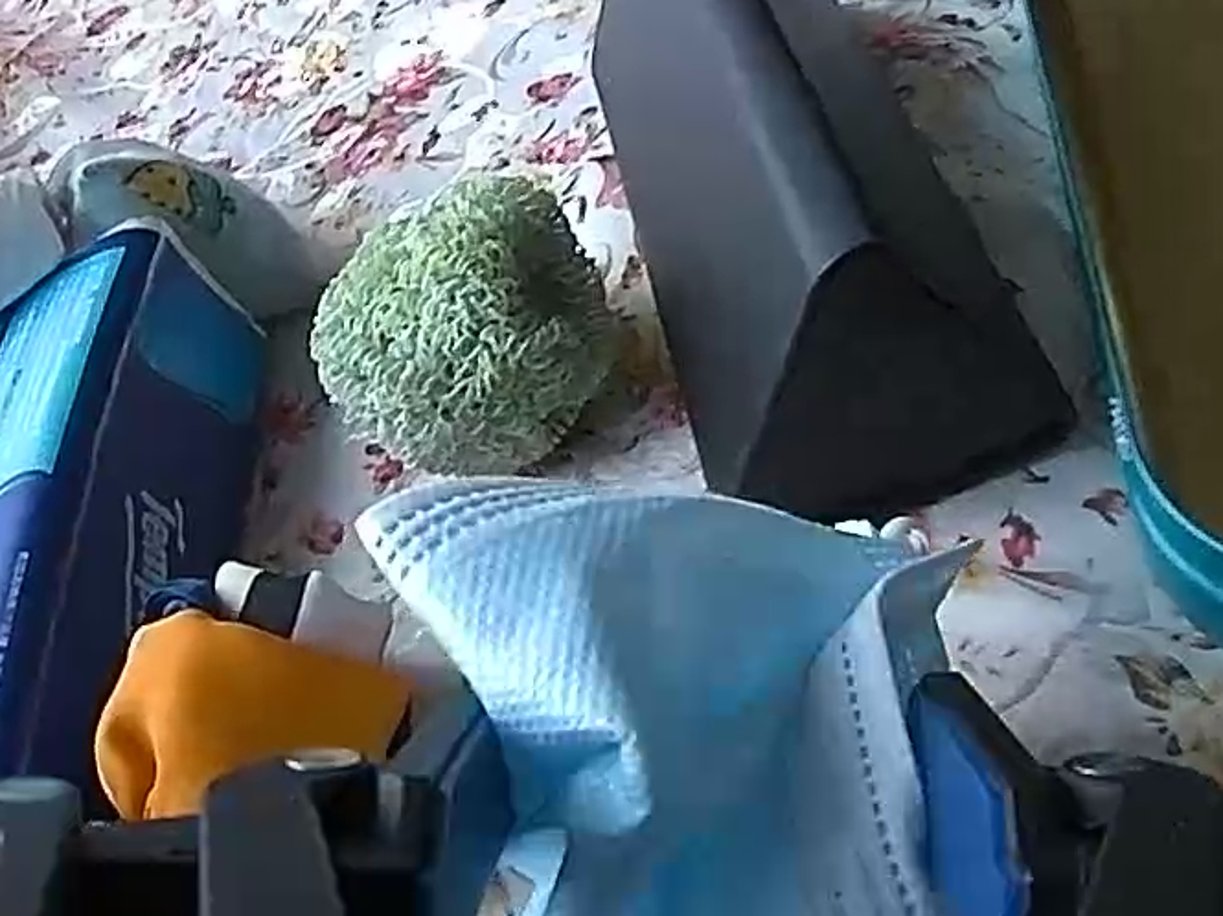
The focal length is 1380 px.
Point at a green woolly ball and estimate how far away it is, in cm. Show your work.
Pixel: (460, 339)
Edges: (345, 410), (592, 263)
Apparent span = √((592 - 345)² + (410 - 263)²) = 287 px
Actual span ≈ 5.5 cm
Distance from the camera = focal length × actual span / apparent span = 1380 × 5.5 / 287 = 26.4 cm
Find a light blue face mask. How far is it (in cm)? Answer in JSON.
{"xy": [696, 670], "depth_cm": 13.3}
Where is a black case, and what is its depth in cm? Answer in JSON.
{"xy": [859, 363], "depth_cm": 20.6}
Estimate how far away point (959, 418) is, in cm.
21.9
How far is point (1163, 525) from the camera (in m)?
0.192
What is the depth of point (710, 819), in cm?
12.9
